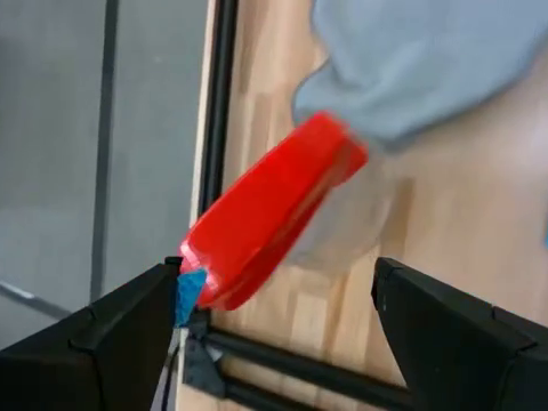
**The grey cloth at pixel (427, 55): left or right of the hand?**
right

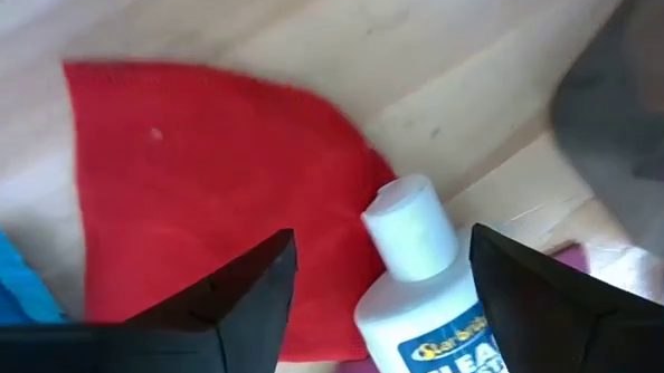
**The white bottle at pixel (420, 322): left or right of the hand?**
right

